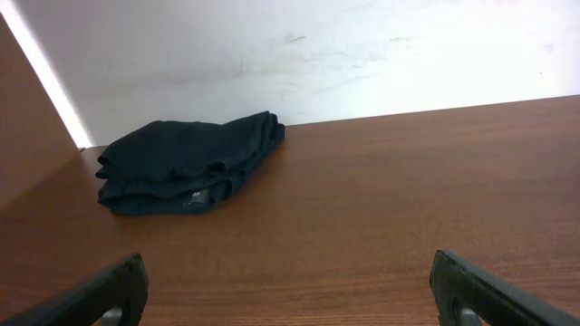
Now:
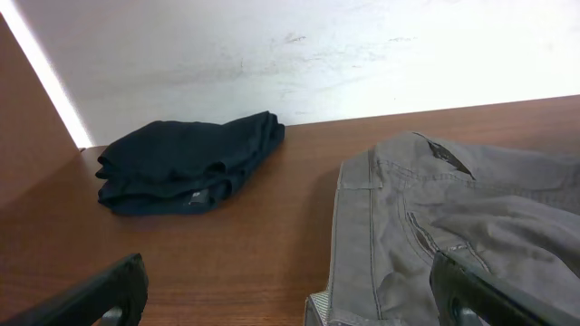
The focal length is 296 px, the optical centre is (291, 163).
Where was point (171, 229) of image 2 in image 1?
[171, 229]
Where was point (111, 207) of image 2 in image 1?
[111, 207]
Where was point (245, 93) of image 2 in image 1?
[245, 93]
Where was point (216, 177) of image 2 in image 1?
[216, 177]
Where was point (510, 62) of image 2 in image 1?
[511, 62]
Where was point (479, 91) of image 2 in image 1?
[480, 90]
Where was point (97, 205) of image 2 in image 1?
[97, 205]
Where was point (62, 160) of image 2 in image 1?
[63, 160]
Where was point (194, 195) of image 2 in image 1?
[194, 195]
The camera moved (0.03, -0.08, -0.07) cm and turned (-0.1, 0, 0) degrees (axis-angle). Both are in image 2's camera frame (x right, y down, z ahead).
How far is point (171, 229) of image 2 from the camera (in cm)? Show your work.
In image 1: (171, 229)
Lens distortion: small
Corrected for the turn = (171, 229) rotated by (0.1, 0, 0) degrees = (171, 228)
Parallax in y = 228 − 229 = -1 px, too small to triangulate
Depth by eye ≈ 39.1 cm
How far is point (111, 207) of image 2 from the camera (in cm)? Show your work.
In image 1: (111, 207)
Lens distortion: small
Corrected for the turn = (111, 207) rotated by (0.1, 0, 0) degrees = (111, 206)
Parallax in y = 206 − 207 = -1 px, too small to triangulate
Depth by eye ≈ 43.6 cm
